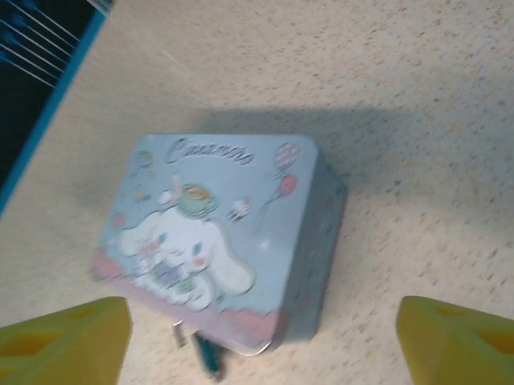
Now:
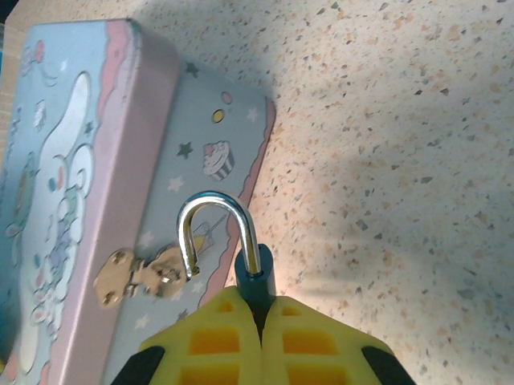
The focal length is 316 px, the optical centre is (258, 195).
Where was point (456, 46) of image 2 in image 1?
[449, 263]
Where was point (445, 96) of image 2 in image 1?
[433, 285]
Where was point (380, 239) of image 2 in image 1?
[368, 342]
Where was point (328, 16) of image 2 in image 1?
[391, 197]
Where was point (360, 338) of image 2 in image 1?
on the gripper
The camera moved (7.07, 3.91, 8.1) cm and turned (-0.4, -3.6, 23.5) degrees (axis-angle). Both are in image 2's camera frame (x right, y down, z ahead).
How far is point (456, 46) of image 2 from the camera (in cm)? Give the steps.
In image 1: (449, 263)
Lens distortion: small
Without the rotation = (449, 263) rotated by (0.4, 3.6, -23.5) degrees = (488, 174)
Disparity in y = 174 − 46 = 128 px
Pixels from centre = 174 − 195 = -21 px
Depth = (focal length × move down − pixels from centre × move ahead) / disparity = (316 × 3.91 − (-21) × 8.1) / 128 = (1235.56 − (-170.1)) / 128 = 1405.66 / 128 = 11.0 cm
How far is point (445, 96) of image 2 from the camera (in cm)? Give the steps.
In image 1: (433, 285)
Lens distortion: small
Without the rotation = (433, 285) rotated by (0.4, 3.6, -23.5) degrees = (481, 202)
Disparity in y = 202 − 96 = 106 px
Pixels from centre = 202 − 195 = 7 px
Depth = (focal length × move down − pixels from centre × move ahead) / disparity = (316 × 3.91 − 7 × 8.1) / 106 = (1235.56 − 56.7) / 106 = 1178.86 / 106 = 11.1 cm
